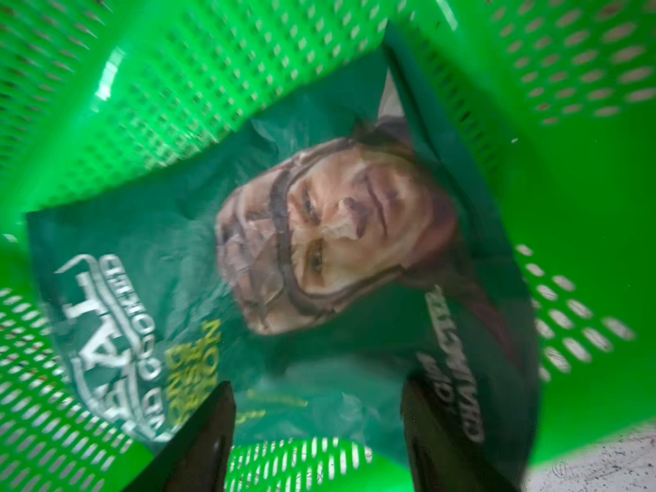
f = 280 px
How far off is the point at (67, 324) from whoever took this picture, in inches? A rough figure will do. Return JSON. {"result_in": 7}
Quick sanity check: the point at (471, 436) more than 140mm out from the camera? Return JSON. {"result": false}
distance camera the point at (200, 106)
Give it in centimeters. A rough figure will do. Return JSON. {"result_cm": 14}
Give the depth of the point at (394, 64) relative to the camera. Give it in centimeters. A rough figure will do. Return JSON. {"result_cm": 12}
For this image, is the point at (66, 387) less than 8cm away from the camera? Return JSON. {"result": false}
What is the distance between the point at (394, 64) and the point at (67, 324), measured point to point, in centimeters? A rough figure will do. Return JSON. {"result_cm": 23}
